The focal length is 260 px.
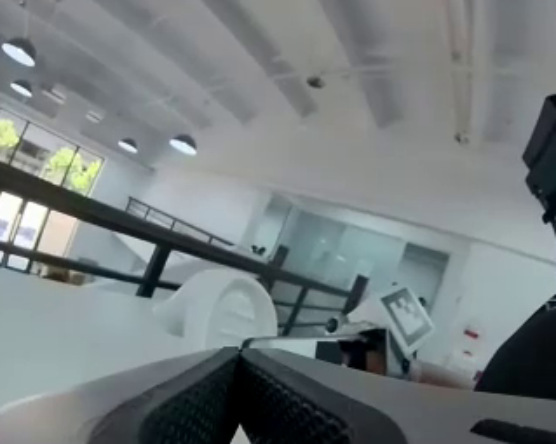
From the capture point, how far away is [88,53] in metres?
3.934

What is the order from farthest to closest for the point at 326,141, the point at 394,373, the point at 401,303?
the point at 326,141 > the point at 401,303 > the point at 394,373

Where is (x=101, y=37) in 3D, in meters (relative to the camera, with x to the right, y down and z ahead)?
(-3.277, -3.662, 3.766)

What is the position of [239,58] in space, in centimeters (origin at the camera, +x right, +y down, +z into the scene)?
(-60.1, -291.0, 418.3)

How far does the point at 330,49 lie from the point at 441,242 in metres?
4.318

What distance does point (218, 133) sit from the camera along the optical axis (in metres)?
6.263

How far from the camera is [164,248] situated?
3.539 feet

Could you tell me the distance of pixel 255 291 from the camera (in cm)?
23.8

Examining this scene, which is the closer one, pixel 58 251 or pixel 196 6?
pixel 196 6

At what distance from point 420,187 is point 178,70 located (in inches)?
192.25

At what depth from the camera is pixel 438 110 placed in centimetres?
353.7

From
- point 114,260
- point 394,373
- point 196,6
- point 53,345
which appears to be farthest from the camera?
point 114,260

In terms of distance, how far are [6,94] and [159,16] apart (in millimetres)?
4818

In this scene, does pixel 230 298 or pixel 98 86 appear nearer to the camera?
pixel 230 298

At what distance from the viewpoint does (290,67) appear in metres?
4.110

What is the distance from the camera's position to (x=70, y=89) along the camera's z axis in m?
4.833

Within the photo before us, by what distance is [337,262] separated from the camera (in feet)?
19.618

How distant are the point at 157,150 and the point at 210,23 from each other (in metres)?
4.409

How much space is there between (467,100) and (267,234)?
4.654 meters

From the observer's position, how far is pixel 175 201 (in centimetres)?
636.4

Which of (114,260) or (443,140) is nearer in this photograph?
(443,140)

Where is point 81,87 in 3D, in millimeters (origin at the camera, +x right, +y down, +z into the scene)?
(-4752, -3401, 4970)
